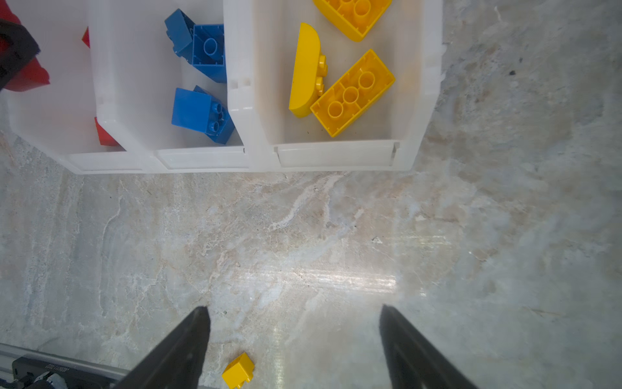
end effector to the yellow lego at <309, 65> axial - 14.1 centimeters
gap fingertips the studded blue brick at <199, 114> - 18.4 centimeters
in-plane offset from the gripper axis to the yellow lego at <309, 65> - right 0.7 centimeters; up 9.6 centimeters
